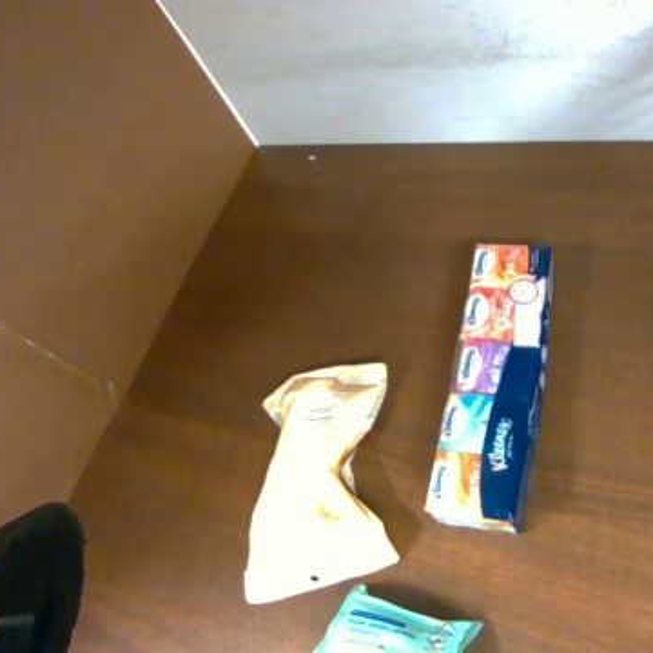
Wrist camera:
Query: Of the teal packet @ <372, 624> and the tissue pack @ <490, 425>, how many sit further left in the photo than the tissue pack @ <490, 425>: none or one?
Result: One.
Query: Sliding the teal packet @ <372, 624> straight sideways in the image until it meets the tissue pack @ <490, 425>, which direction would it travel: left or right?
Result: Right.
